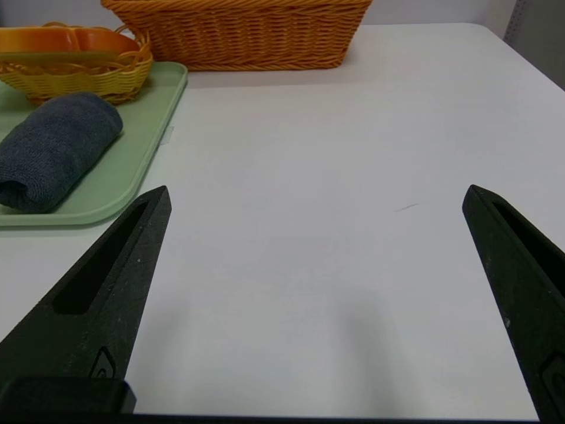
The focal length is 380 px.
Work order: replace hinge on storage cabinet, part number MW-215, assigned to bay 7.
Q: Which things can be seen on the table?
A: A tray, a rolled cloth, a small basket with orange items, and a larger wicker basket
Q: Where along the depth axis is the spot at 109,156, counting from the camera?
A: Around 0.32 m.
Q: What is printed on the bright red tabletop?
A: The tabletop is white, with no print visible.
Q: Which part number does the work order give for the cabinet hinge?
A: The work order gives part number MW-215.
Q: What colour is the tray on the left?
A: Pale green
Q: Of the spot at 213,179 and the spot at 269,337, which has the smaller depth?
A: That's the spot at 269,337.
